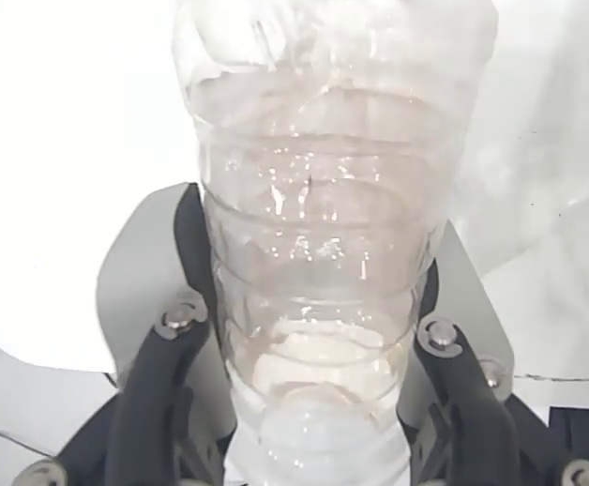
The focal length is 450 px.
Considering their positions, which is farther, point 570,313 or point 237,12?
point 570,313

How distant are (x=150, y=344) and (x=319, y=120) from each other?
53 mm

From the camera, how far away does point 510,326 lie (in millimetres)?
219

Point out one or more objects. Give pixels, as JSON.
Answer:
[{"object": "clear bottle", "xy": [335, 84]}]

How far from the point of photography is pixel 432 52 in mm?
74

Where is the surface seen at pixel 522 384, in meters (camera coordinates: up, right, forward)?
(-0.074, 0.119, 0.229)

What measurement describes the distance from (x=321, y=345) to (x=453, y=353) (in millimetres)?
28

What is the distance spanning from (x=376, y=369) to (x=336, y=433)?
0.02 meters

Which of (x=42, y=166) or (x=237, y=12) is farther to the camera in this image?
(x=42, y=166)

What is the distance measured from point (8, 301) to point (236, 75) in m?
0.28

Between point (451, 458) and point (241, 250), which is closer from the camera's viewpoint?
point (451, 458)

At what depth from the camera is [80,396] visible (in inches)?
46.48

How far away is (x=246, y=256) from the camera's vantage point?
94mm

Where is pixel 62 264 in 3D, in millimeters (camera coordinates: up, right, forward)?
(-12, -135, 265)

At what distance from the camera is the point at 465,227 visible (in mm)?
206

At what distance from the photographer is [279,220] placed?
0.09 metres

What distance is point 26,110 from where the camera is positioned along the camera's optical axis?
0.23 meters

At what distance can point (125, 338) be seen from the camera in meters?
0.10
